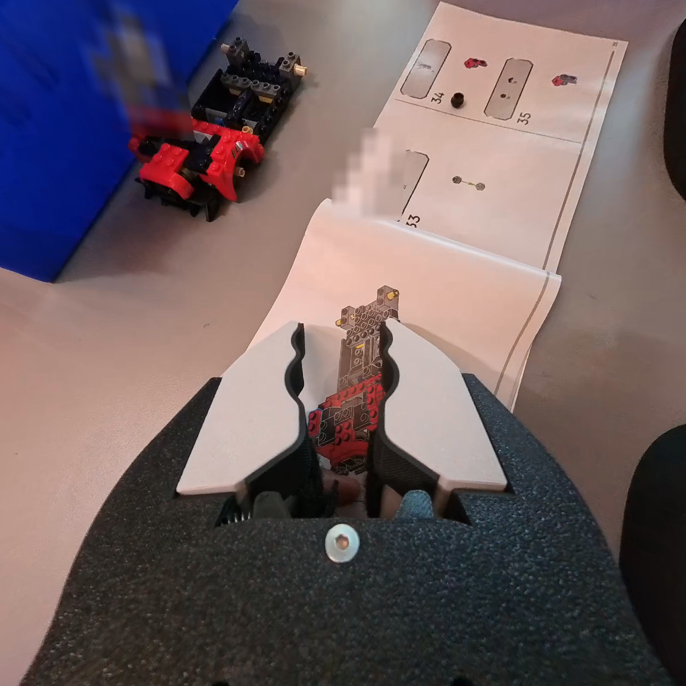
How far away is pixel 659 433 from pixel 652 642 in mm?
75

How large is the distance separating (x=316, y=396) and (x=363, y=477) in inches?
1.65

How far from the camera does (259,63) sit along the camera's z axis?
198mm

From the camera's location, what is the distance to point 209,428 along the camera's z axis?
76 millimetres

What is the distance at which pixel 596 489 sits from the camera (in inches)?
4.75

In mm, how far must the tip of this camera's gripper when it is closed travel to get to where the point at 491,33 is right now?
237

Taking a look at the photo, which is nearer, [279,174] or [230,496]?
[230,496]

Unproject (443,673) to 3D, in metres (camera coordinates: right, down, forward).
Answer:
(0.013, 0.043, 0.037)

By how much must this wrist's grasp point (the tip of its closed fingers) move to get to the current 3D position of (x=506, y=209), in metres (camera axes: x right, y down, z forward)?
(0.091, -0.065, 0.016)

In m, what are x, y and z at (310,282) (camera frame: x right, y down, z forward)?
(-0.018, -0.033, 0.158)

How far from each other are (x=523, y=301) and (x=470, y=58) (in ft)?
0.60

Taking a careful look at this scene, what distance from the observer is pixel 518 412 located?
132 millimetres

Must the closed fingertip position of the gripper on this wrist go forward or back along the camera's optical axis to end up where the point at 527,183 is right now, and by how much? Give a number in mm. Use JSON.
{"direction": "forward", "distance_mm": 19}

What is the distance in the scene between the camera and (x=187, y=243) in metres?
0.17

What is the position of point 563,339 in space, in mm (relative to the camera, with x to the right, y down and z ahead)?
(107, -2, 139)

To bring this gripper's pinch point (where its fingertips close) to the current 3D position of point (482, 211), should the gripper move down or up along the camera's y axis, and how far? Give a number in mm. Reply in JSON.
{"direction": "up", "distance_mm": 65}

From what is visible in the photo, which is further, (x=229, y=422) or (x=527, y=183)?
(x=527, y=183)

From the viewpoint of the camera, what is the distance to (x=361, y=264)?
156 mm

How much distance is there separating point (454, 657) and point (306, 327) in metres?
0.13

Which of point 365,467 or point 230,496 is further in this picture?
point 365,467

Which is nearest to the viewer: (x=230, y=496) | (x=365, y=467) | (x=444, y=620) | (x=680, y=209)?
(x=444, y=620)

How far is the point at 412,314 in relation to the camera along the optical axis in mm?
144

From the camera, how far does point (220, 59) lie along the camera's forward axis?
8.56 inches

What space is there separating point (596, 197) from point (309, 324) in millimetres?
173

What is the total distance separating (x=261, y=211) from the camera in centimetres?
17.6

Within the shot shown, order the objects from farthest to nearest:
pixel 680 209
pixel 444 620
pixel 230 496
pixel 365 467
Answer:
pixel 680 209
pixel 365 467
pixel 230 496
pixel 444 620

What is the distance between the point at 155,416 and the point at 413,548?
0.14 m
